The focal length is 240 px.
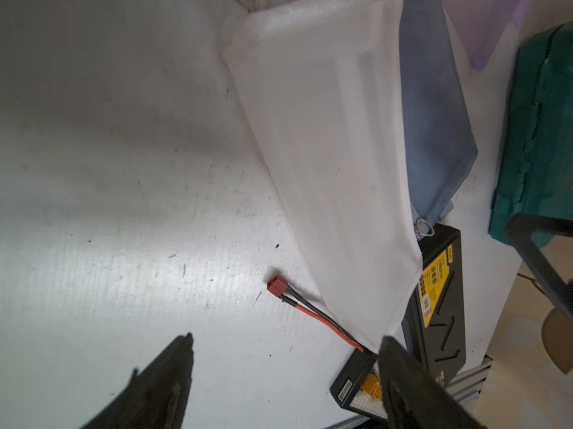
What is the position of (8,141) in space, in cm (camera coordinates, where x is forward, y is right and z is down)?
(10.5, -12.3, -3.0)

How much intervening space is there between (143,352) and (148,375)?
105mm

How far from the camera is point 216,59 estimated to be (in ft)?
0.444

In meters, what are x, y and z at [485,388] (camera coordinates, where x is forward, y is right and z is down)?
(0.528, 0.436, 0.357)

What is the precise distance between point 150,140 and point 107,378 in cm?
14.0

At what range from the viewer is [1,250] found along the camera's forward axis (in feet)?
0.370

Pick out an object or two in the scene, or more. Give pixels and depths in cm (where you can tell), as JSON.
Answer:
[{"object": "white translucent pencil pouch", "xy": [333, 167]}, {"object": "blue-grey pouch", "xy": [430, 111], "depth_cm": 22.8}]

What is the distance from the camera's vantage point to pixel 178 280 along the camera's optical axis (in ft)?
0.509

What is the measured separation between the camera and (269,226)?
17.8cm

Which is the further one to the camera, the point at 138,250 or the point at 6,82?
the point at 138,250

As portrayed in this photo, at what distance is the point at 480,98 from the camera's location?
262mm

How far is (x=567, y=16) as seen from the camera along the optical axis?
306mm

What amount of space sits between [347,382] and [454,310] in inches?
6.56

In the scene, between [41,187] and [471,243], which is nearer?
[41,187]

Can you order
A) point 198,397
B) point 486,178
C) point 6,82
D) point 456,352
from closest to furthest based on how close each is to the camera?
point 6,82 < point 198,397 < point 486,178 < point 456,352

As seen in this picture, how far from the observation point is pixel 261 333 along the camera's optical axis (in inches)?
7.80

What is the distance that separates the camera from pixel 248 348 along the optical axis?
0.643 feet

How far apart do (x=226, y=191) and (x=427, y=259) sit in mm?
214
